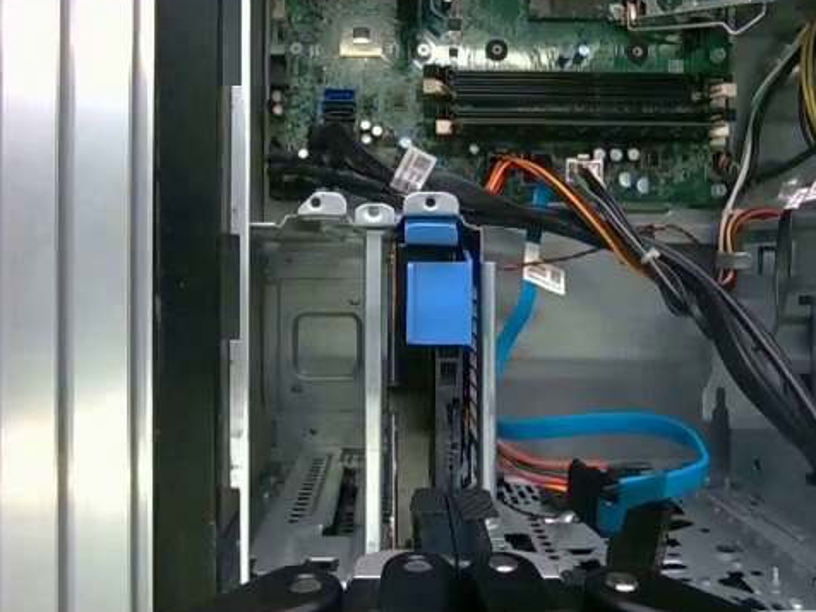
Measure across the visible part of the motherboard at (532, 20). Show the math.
Physical size ≈ 23.6 cm
Endpoints: (269, 15), (730, 24)
Size in pixels = √((730 − 269)² + (24 − 15)²) = 461 px
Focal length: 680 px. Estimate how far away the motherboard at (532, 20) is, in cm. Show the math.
Distance = focal length × physical size ÷ size in pixels = 680 × 23.6 ÷ 461 = 34.8 cm
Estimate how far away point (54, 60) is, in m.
0.373
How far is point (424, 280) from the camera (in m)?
0.216
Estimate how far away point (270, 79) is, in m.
0.346
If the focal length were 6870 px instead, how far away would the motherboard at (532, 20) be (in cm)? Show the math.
Distance = focal length × physical size ÷ size in pixels = 6870 × 23.6 ÷ 461 = 351.7 cm
